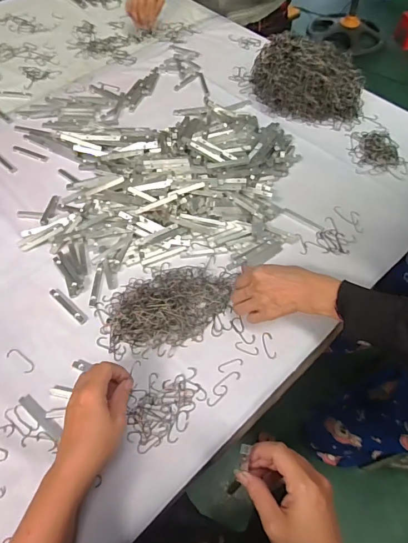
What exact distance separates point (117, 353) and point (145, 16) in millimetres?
816

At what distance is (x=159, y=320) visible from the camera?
0.542 m

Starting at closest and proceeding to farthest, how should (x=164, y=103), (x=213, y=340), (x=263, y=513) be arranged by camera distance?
1. (x=263, y=513)
2. (x=213, y=340)
3. (x=164, y=103)

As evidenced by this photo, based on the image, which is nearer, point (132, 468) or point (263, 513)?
point (263, 513)

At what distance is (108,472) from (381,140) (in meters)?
0.743

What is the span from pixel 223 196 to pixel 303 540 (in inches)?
18.56

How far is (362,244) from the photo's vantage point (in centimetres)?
64.5

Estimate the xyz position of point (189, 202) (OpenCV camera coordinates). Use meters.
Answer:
(-0.023, -0.111, 0.632)

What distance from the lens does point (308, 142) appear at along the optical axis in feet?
2.542

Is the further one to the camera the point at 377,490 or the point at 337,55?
the point at 377,490

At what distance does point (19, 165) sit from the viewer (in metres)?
0.746

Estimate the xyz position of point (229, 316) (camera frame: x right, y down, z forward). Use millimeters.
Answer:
(37, 66, 577)

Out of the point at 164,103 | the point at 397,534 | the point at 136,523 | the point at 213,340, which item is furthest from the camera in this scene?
the point at 397,534

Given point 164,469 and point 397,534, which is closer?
point 164,469

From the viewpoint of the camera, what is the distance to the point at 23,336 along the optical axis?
22.14 inches

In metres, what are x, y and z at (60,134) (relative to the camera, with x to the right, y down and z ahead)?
(-0.275, -0.263, 0.752)

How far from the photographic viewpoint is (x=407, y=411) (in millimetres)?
676

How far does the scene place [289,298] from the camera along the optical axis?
51.2 cm

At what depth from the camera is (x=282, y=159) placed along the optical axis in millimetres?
717

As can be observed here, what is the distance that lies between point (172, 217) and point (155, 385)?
0.262 meters

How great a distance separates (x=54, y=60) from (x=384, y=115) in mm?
774

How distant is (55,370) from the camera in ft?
1.752

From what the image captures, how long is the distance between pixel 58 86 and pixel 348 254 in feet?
2.424
